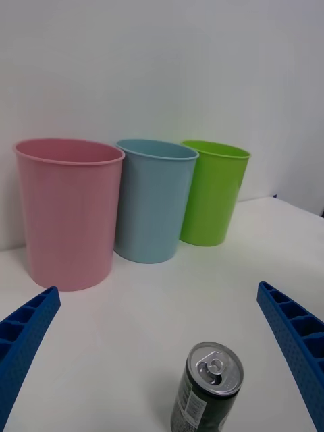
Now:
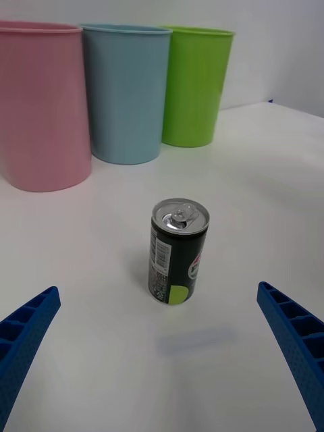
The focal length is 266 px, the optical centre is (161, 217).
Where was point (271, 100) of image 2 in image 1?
[275, 195]
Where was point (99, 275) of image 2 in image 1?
[120, 406]
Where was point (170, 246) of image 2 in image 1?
[205, 403]
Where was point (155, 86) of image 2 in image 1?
[180, 198]
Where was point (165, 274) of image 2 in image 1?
[195, 426]
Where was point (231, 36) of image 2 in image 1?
[247, 158]
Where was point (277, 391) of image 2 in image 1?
out of view
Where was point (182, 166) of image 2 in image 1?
[198, 268]
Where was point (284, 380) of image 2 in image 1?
out of view
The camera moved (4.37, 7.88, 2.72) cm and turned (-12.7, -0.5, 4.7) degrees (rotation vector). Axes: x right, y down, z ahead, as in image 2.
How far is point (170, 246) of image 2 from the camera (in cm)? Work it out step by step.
Match in image 1: (205, 403)
Lens distortion: small
Corrected for the turn = (205, 403) rotated by (12.7, 0.5, -4.7) degrees = (213, 323)
Disparity in y = 323 - 246 = 77 px
Pixels from centre = 323 - 217 = 106 px
Depth = (focal length * move down - pixels from centre * move ahead) / disparity = (266 * 7.88 - 106 * 2.72) / 77 = (2096.08 - 288.32) / 77 = 1807.76 / 77 = 23.5 cm
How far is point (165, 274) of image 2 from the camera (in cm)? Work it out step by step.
Match in image 1: (195, 426)
Lens distortion: small
Corrected for the turn = (195, 426) rotated by (12.7, 0.5, -4.7) degrees = (205, 341)
Disparity in y = 341 - 274 = 67 px
Pixels from centre = 341 - 217 = 124 px
Depth = (focal length * move down - pixels from centre * move ahead) / disparity = (266 * 7.88 - 124 * 2.72) / 67 = (2096.08 - 337.28) / 67 = 1758.8 / 67 = 26.3 cm
